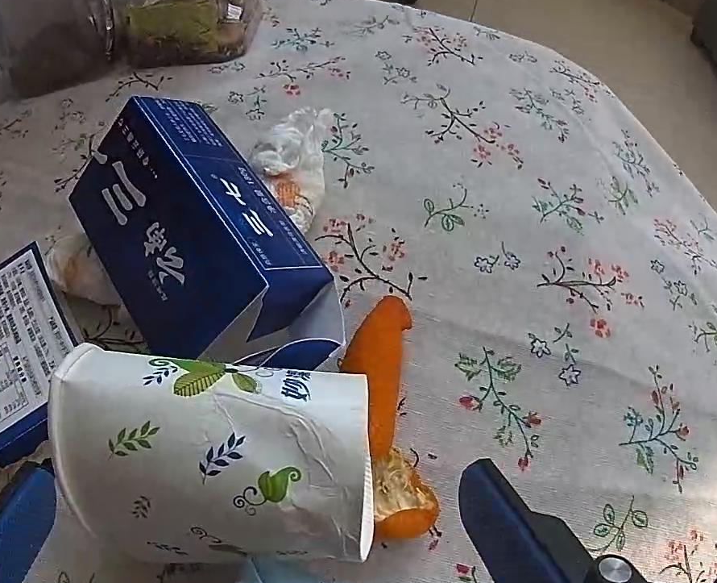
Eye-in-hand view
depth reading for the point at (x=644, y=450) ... 0.181 meters
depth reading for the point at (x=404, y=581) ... 0.156 meters
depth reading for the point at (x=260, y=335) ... 0.164 meters
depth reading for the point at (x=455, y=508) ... 0.171 meters
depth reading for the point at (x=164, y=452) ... 0.104 meters
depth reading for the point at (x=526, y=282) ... 0.224 meters
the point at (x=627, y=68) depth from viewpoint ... 0.860 meters
